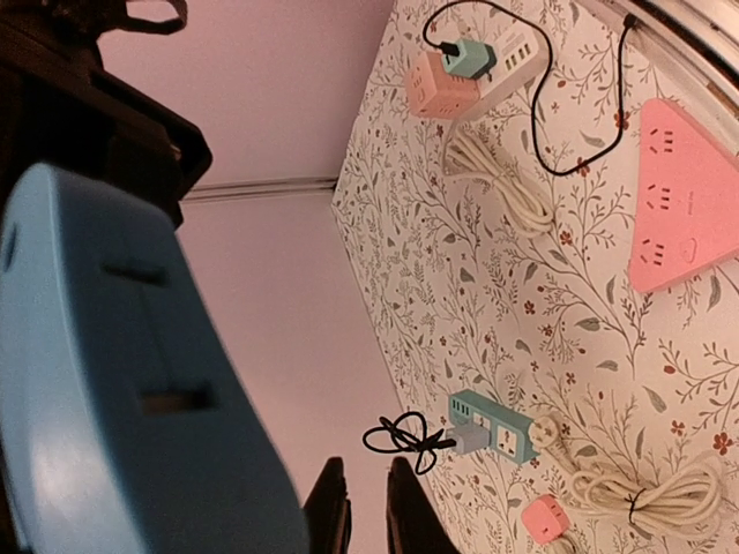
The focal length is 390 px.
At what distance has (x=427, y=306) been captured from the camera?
2.057 feet

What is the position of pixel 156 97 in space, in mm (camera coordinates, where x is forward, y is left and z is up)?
(657, 416, 345)

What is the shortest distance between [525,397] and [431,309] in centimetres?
22.5

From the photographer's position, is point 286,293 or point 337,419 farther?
point 286,293

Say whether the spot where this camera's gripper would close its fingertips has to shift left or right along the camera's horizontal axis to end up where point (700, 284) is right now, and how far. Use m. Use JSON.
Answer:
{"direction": "right", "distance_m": 0.259}

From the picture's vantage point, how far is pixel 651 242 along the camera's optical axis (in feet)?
0.794

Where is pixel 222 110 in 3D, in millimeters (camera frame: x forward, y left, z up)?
(744, 301, 337)

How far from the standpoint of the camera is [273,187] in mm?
973

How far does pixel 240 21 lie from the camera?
1.926ft

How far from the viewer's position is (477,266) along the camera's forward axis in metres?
0.499

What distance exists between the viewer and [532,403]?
422 mm

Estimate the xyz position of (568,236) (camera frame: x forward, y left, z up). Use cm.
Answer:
(35.7, -20.2, 3.5)

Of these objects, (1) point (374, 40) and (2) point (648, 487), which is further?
(1) point (374, 40)

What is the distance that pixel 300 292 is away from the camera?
0.851 metres

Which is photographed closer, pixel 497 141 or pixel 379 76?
pixel 497 141

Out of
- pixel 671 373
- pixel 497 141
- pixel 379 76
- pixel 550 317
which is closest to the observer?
pixel 671 373

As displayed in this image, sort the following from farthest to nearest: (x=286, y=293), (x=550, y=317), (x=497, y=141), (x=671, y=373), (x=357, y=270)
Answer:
(x=357, y=270)
(x=286, y=293)
(x=497, y=141)
(x=550, y=317)
(x=671, y=373)

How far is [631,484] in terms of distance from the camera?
0.274m

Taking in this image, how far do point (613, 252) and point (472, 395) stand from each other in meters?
0.297

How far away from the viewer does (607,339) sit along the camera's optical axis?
0.321 m

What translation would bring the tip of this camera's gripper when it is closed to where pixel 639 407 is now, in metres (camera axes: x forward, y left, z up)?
(0.194, -0.250, -0.073)

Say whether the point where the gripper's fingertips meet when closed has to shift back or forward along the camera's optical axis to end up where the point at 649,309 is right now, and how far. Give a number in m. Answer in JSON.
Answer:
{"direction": "forward", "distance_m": 0.184}

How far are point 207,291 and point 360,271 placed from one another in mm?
340

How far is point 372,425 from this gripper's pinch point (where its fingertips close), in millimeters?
684

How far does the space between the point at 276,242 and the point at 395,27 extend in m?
0.541

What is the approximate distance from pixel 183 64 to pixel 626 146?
28.47 inches

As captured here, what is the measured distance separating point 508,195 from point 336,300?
0.547 m
